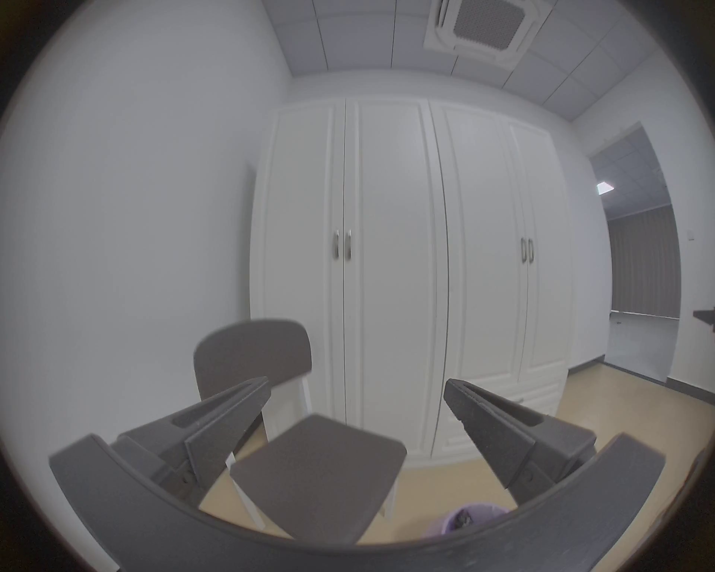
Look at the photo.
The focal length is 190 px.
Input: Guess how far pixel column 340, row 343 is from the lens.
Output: 71.3cm
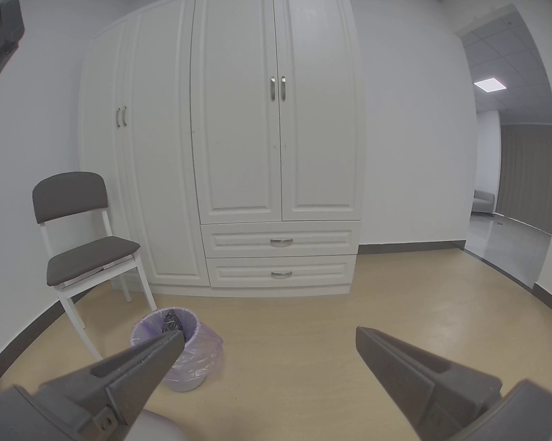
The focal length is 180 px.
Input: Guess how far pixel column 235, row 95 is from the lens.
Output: 72.6cm
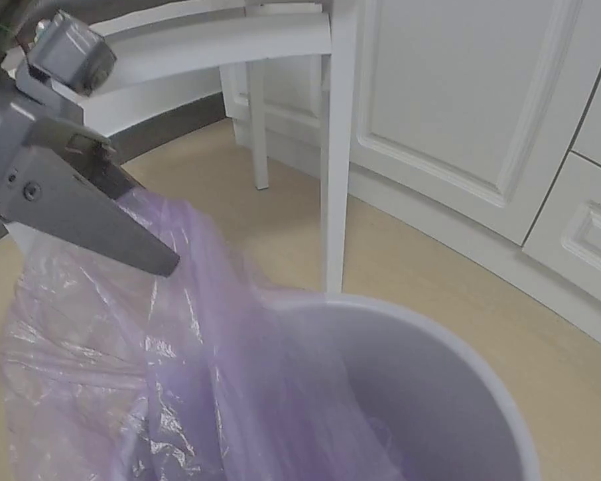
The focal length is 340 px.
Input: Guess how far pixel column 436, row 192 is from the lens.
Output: 58.7cm
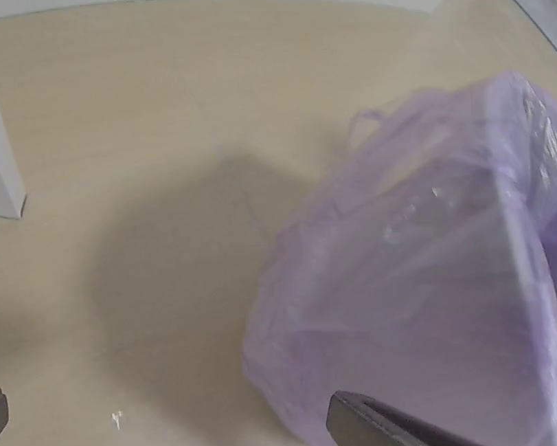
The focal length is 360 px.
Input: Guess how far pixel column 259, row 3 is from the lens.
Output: 52.5cm
